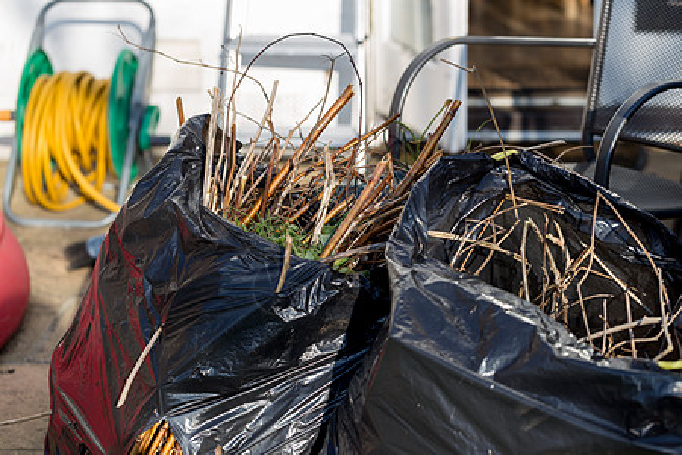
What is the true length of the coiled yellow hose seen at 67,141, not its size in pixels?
About 0.31 m
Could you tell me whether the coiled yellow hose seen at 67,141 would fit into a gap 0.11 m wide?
No
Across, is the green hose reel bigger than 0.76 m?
No
